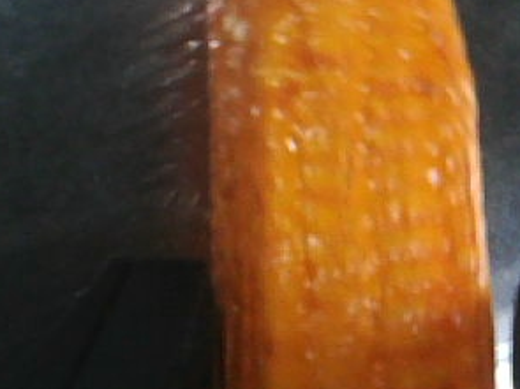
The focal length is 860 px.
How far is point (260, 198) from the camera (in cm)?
11.2
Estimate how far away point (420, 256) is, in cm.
11.2
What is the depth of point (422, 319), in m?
0.110
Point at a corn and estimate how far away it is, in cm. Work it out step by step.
Location: (349, 257)
Edges: (212, 193), (480, 185)
Size in the image = √((480 − 212)² + (193 − 185)²) = 268 px
Physical size ≈ 3.7 cm
Distance = focal length × physical size / size in the image = 860 × 3.7 / 268 = 11.9 cm
